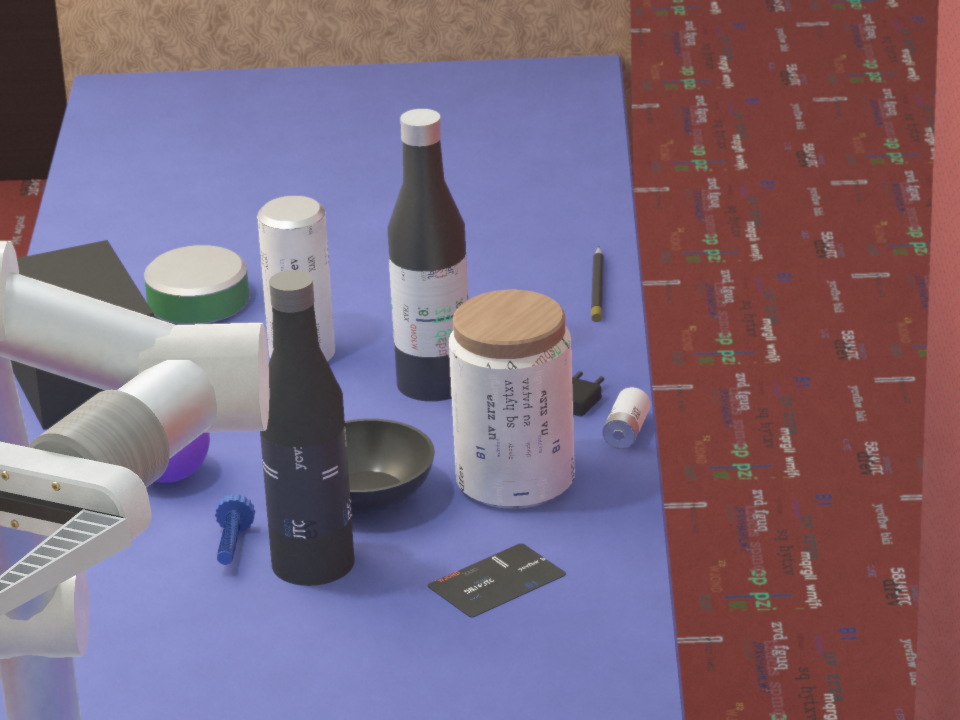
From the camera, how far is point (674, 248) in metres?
4.536

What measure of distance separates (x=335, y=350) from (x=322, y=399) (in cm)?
36.4

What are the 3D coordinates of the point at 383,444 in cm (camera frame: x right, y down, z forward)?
(-7.3, 6.4, 239.1)

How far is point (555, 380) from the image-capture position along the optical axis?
90.37 inches

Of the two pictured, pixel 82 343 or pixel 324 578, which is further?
pixel 324 578

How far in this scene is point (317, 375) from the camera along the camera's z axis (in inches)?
86.37

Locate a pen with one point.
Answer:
[597, 286]

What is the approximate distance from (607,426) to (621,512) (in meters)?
0.094

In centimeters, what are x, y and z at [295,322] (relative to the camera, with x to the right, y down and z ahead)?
(-12.6, -2.6, 217.4)

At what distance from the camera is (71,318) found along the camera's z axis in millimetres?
1748

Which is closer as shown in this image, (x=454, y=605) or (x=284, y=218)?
(x=454, y=605)

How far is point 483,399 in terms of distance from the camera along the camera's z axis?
7.523 ft

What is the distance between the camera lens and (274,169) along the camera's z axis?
2.854 m

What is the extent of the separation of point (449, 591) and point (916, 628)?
153.9 centimetres

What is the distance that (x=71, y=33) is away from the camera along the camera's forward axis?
3031mm

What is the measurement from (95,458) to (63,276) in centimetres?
87.3

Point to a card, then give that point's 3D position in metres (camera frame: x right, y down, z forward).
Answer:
(496, 580), at (0.012, 0.157, 2.256)

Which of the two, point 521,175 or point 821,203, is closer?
point 521,175

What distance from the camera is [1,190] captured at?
478.8 cm
